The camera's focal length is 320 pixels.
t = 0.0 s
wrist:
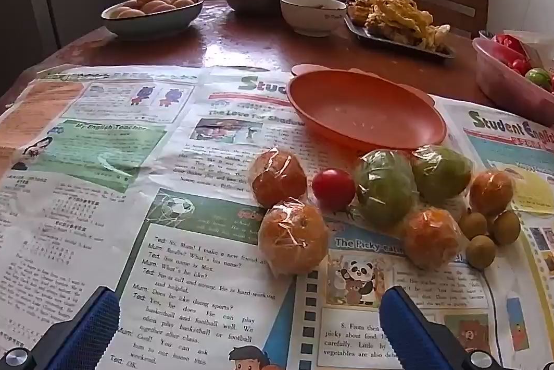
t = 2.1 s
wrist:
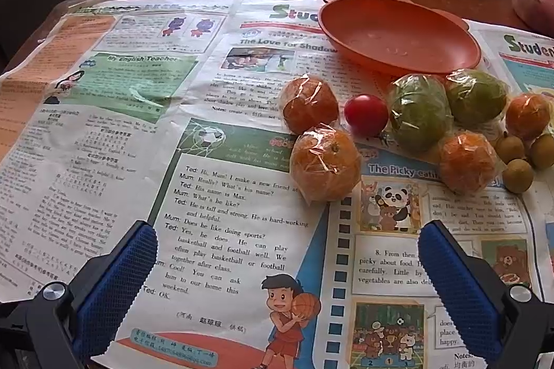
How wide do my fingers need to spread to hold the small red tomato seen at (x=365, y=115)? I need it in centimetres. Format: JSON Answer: {"estimate_cm": 3.0}
